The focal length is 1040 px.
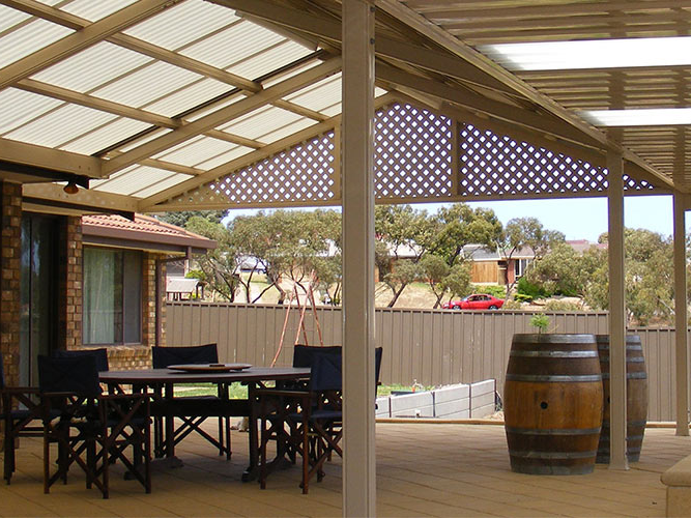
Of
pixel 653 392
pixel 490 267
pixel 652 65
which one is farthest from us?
pixel 490 267

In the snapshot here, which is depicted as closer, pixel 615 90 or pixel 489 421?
pixel 615 90

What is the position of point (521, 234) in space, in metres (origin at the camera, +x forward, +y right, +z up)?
(25.17, 4.28, 0.59)

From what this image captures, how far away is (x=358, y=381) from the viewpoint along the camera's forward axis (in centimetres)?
374

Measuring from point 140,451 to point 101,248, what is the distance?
621 centimetres

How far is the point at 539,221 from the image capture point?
25.4 meters

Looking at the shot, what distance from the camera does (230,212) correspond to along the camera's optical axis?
32.0 metres

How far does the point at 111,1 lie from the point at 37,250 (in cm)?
378

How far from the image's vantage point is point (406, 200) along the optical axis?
10.1m

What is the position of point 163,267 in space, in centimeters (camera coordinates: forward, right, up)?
(1336, -228, -11)

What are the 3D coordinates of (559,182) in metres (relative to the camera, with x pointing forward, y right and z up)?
(9.28, 1.93, 0.69)

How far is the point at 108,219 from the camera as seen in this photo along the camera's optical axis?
1238 cm

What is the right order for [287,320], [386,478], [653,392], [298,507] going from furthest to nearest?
[287,320] → [653,392] → [386,478] → [298,507]

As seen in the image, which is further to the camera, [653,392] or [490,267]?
[490,267]

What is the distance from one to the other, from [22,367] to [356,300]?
6.67 metres

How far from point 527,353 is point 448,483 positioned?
914 millimetres

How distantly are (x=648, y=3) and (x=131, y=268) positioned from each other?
964cm

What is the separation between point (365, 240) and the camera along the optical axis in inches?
146

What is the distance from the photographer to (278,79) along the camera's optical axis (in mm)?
9055

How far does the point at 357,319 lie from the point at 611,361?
3472 millimetres

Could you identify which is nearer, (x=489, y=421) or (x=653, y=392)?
(x=489, y=421)

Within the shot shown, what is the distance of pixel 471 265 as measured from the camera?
25089 mm

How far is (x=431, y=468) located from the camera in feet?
22.4
